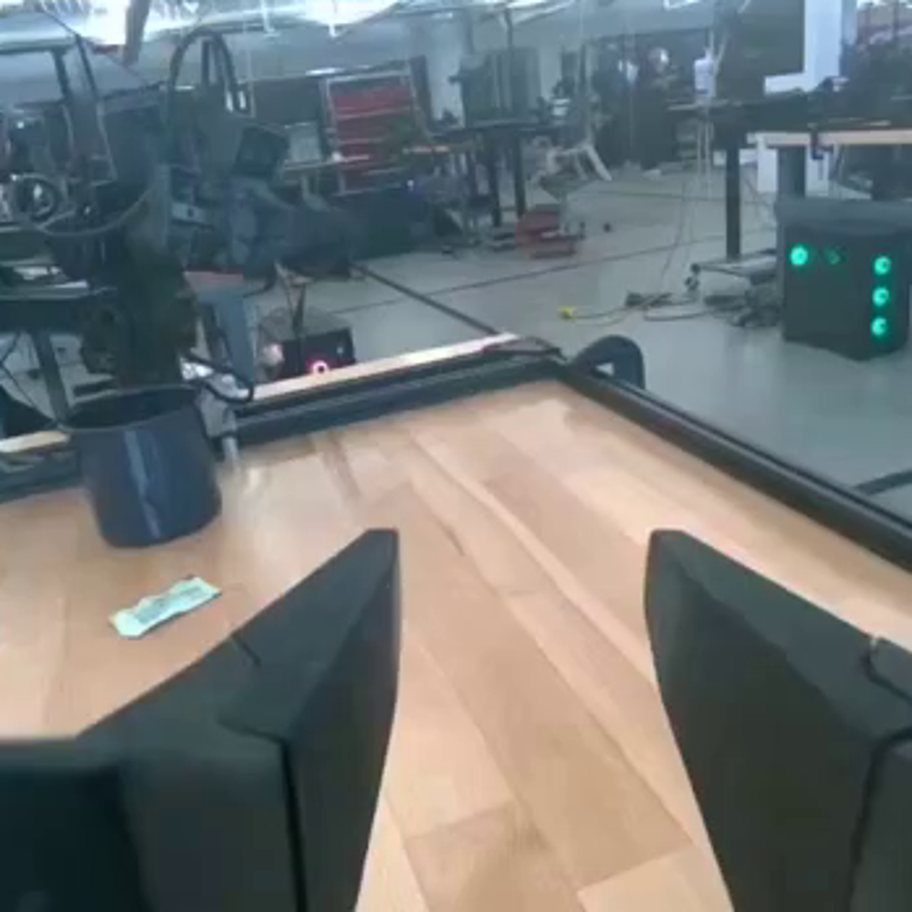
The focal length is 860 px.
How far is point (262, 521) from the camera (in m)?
0.604
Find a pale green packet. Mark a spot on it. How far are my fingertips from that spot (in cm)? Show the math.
Where the fingertips would meet: pixel (540, 589), depth ≈ 10.9 cm
Pale green packet: pixel (194, 594), depth ≈ 51.6 cm
Forward = object depth − fingertip depth = 51.6 − 10.9 = 40.7 cm
Right of the fingertips ≈ -17.0 cm
Down from the fingertips ≈ 7.3 cm
Total distance = √(forward² + right² + down²) = √(40.7² + (-17.0)² + 7.3²) = 44.7 cm
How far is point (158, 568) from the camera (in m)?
0.552
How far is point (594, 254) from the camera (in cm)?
493.9
